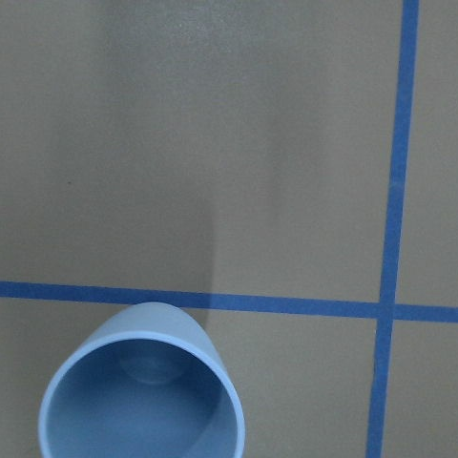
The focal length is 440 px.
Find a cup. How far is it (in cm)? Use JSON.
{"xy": [146, 390], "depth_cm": 27.0}
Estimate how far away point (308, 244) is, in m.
0.273
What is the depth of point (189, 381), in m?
0.267
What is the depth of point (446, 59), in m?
0.268
